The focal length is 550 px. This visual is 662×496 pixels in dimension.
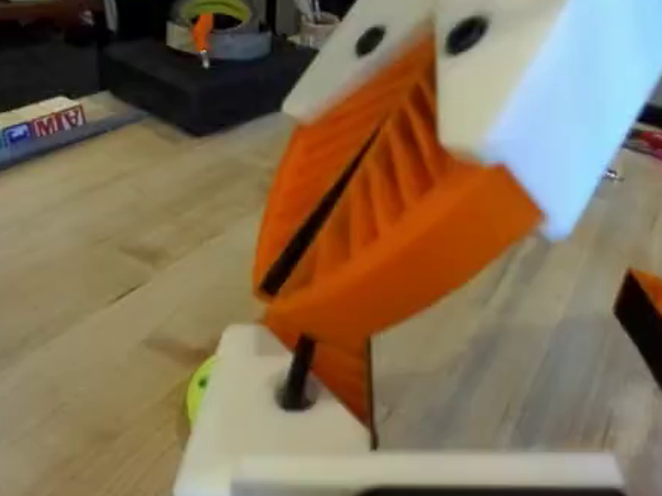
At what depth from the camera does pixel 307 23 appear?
0.839 meters

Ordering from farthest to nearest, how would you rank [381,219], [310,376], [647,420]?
[647,420] > [381,219] > [310,376]

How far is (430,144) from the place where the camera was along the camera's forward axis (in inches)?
4.86

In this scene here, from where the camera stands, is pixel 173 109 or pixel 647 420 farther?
pixel 173 109

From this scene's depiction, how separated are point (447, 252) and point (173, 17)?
0.680 metres

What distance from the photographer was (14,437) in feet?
1.030

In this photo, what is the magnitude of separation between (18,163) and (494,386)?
0.486 metres

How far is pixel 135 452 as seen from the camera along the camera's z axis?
12.29 inches

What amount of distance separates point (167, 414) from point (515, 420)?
0.217 meters

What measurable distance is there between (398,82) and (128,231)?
0.375 meters

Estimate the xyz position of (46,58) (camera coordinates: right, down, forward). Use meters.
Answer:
(-1.436, -0.961, 2.917)

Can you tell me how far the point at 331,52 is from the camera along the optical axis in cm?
17.9

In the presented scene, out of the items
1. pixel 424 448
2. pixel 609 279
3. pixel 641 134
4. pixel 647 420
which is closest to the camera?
pixel 424 448

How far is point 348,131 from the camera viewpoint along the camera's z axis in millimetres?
164

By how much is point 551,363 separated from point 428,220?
1.078 ft

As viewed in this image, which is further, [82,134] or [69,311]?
[82,134]

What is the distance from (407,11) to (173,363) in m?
0.279

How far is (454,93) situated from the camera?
11.9 centimetres

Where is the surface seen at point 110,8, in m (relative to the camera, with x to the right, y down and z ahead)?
(-0.985, -1.075, 2.566)

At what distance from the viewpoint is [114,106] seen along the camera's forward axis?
67.4 cm

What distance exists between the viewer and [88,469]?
0.990ft

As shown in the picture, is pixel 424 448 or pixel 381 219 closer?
pixel 381 219

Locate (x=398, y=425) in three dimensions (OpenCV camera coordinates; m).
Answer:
(0.042, 0.111, 0.340)
